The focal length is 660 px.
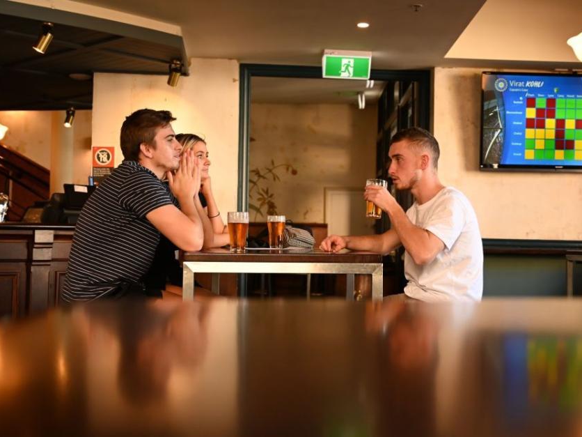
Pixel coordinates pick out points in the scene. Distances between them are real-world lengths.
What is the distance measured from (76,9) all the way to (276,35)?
1.55 m

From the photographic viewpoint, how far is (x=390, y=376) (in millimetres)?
205

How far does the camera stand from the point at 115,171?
2569mm

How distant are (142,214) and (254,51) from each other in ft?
12.3

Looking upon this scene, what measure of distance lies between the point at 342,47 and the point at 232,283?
2.34 metres

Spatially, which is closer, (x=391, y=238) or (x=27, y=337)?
(x=27, y=337)

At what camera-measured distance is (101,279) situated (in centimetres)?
247

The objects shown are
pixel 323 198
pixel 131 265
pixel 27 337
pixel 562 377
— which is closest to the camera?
pixel 562 377

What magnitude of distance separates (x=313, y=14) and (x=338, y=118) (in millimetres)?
5238

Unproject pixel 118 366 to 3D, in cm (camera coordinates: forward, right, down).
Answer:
(21, -5, 5)

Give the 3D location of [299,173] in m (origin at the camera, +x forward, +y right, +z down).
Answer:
(10.09, 0.13, -0.69)

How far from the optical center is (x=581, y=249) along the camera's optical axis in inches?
240

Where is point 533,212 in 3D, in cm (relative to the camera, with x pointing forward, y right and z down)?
(612, 226, -6)

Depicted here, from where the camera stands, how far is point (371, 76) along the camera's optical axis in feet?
21.2

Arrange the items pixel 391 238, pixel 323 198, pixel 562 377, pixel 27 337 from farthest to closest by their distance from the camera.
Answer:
pixel 323 198 → pixel 391 238 → pixel 27 337 → pixel 562 377

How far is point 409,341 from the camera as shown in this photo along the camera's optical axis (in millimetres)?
263

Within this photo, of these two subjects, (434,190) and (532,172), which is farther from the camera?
(532,172)

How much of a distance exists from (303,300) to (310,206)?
382 inches

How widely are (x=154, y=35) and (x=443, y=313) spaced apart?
16.8 feet

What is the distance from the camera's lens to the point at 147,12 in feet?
16.5

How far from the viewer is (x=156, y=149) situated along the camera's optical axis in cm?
284

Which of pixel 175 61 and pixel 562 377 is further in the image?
pixel 175 61

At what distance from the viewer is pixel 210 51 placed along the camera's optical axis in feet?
19.5
